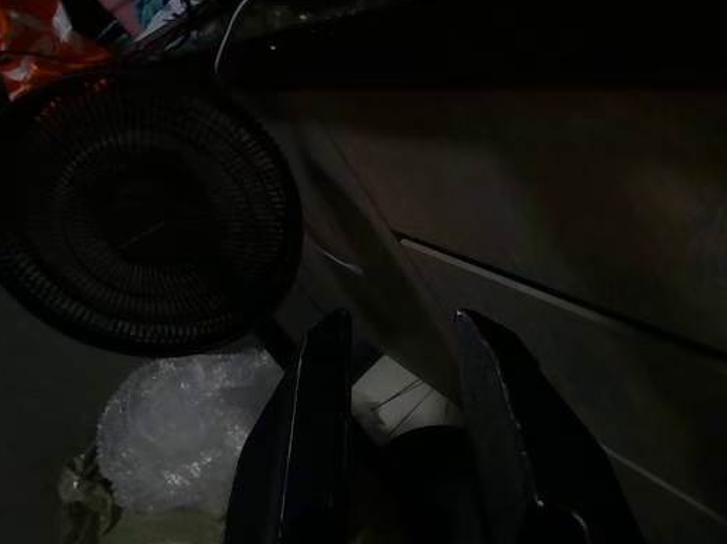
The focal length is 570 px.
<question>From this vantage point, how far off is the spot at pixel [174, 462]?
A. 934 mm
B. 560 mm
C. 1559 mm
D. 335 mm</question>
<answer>A.</answer>
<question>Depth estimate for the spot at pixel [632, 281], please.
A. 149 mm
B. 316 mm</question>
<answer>B.</answer>
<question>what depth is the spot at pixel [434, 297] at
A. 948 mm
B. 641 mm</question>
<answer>B.</answer>
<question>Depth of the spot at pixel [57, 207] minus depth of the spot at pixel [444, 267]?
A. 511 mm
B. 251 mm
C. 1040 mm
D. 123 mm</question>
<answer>D.</answer>
